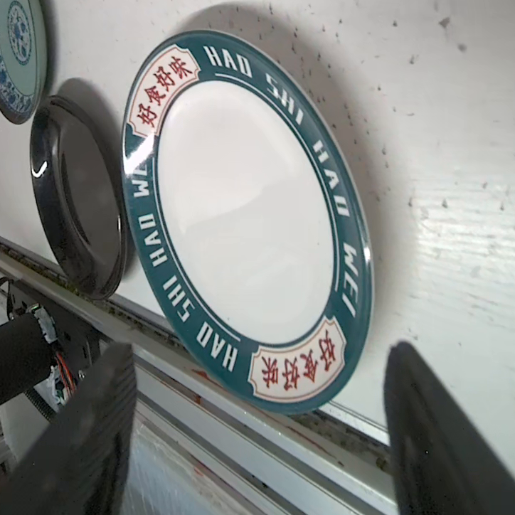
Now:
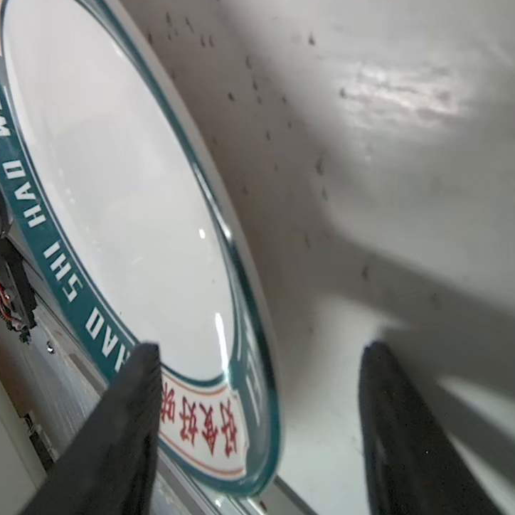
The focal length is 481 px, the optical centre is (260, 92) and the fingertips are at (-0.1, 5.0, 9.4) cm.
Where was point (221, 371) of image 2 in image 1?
[319, 316]
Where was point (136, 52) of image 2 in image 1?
[288, 101]
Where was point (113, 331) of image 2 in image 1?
[221, 336]
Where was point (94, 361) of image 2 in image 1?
[205, 364]
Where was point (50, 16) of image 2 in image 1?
[209, 103]
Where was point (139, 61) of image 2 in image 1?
[285, 109]
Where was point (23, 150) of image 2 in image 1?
[157, 205]
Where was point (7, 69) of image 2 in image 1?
[159, 145]
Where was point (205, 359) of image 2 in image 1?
[303, 321]
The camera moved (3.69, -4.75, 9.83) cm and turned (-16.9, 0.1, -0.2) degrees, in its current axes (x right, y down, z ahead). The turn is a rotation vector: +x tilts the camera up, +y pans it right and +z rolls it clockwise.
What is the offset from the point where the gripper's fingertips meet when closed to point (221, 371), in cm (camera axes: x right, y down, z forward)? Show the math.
In image 1: (319, 316)
Lens distortion: small
Without the rotation = (319, 316) rotated by (16.9, -0.1, 0.2) degrees = (313, 160)
Shift in y = 160 - 371 = -211 px
Pixels from centre = 160 - 92 = 68 px
Depth = (focal length * move down - pixels from centre * move ahead) / shift = (481 * (-4.75) - 68 * 9.83) / (-211) = (-2284.75 - 668.44) / (-211) = -2953.19 / (-211) = 14.0 cm
Right of the camera ≈ -1.1 cm
Down from the camera ≈ 7.6 cm
From the fingertips = (right, down, depth) - fingertips = (-1.1, 7.6, 14.0) - (-0.1, 5.0, 9.4) = (-1.0, 2.6, 4.6) cm
Is that point where the fingertips would close? no
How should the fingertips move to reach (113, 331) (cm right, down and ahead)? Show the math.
In image 1: (221, 336)
Lens distortion: small
Without the rotation = (221, 336) rotated by (16.9, -0.1, 0.2) degrees = (223, 177)
Shift in y = 177 - 331 = -154 px
Pixels from centre = 177 - 92 = 85 px
Depth = (focal length * move down - pixels from centre * move ahead) / shift = (481 * (-4.75) - 85 * 9.83) / (-154) = (-2284.75 - 835.55) / (-154) = -3120.3 / (-154) = 20.3 cm
Right of the camera ≈ -6.2 cm
Down from the camera ≈ 9.5 cm
From the fingertips = (right, down, depth) - fingertips = (-6.2, 9.5, 20.3) - (-0.1, 5.0, 9.4) = (-6.1, 4.5, 10.9) cm
Is that point where the fingertips would close? no
